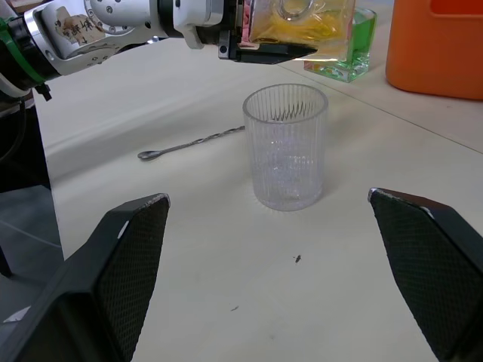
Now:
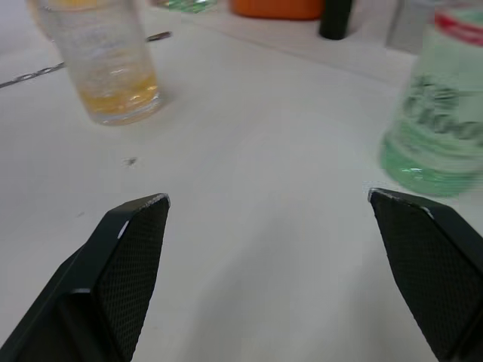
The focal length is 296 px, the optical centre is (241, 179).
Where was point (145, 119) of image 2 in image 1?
[308, 208]
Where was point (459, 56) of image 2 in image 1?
out of view
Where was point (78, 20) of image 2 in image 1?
[282, 131]
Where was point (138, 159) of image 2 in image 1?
[302, 257]
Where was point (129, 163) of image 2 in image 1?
[293, 260]
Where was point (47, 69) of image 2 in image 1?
[218, 134]
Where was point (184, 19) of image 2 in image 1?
[339, 89]
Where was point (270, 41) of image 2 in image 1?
[437, 126]
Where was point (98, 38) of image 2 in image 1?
[292, 144]
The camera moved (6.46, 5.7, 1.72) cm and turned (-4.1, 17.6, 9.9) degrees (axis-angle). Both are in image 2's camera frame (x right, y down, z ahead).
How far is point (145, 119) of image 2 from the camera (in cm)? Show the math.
Same point in image 1: (308, 208)
Lens distortion: small
With the camera's turn undone = (308, 208) rotated by (4.1, -17.6, -9.9) degrees = (218, 182)
Parallax in x = 218 - 145 = 73 px
Pixels from centre = 218 - 241 = -23 px
Depth = (focal length · move right - pixels from centre · move ahead) / parallax = (296 · 6.46 - (-23) · 1.72) / 73 = (1912.16 - (-39.56)) / 73 = 1951.72 / 73 = 26.7 cm
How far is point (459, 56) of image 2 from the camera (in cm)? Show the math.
Same point in image 1: out of view, so can't triangulate
Depth by eye ≈ 13.5 cm
